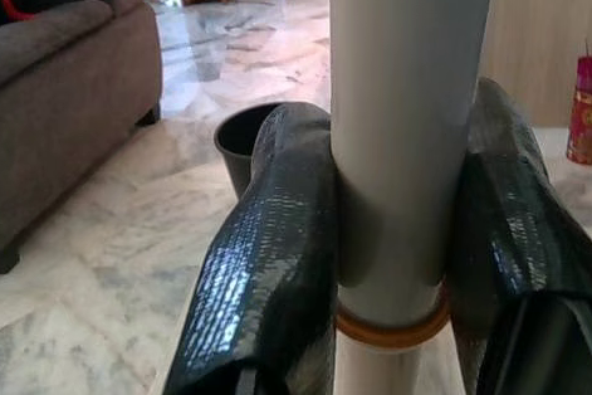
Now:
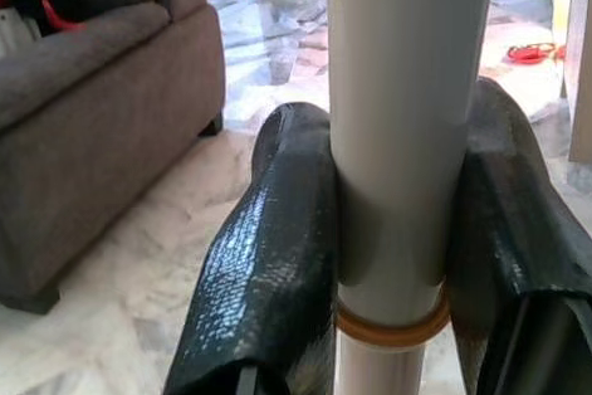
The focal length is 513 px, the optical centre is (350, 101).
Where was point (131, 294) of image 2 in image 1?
[88, 251]
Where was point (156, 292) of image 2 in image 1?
[111, 247]
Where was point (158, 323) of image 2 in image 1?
[117, 269]
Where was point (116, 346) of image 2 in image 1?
[79, 289]
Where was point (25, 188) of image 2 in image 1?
out of view
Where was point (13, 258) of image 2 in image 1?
out of view
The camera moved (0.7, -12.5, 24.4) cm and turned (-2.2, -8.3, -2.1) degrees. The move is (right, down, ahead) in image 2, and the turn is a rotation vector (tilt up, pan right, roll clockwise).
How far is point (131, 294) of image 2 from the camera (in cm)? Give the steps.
Match in image 1: (88, 251)
Lens distortion: small
Corrected for the turn = (88, 251) rotated by (2.2, 8.3, 2.1) degrees = (173, 214)
Disparity in y = 214 - 294 = -80 px
Pixels from centre = 214 - 101 = 113 px
Depth = (focal length * move down - pixels from centre * move ahead) / disparity = (513 * (-12.5) - 113 * 24.4) / (-80) = (-6412.5 - 2757.2) / (-80) = -9169.7 / (-80) = 114.6 cm
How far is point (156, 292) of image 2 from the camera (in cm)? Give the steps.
Match in image 1: (111, 247)
Lens distortion: small
Corrected for the turn = (111, 247) rotated by (2.2, 8.3, 2.1) degrees = (194, 212)
Disparity in y = 212 - 292 = -80 px
Pixels from centre = 212 - 101 = 111 px
Depth = (focal length * move down - pixels from centre * move ahead) / disparity = (513 * (-12.5) - 111 * 24.4) / (-80) = (-6412.5 - 2708.4) / (-80) = -9120.9 / (-80) = 114.0 cm
